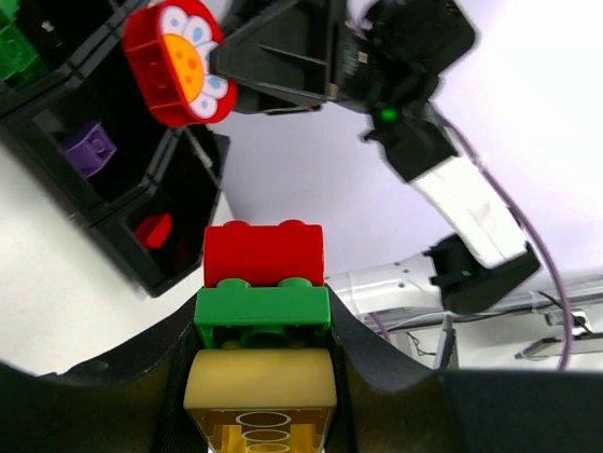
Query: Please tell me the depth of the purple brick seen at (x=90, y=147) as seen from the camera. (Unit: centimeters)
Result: 40.2 cm
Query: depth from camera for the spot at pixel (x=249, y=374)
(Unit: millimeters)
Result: 85 mm
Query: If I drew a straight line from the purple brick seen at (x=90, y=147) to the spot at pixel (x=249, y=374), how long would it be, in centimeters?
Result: 38.6 cm
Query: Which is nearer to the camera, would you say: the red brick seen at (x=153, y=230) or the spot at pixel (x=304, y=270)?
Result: the spot at pixel (x=304, y=270)
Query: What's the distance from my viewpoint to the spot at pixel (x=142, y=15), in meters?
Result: 0.197 m
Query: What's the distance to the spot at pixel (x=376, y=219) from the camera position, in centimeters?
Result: 86.6 cm
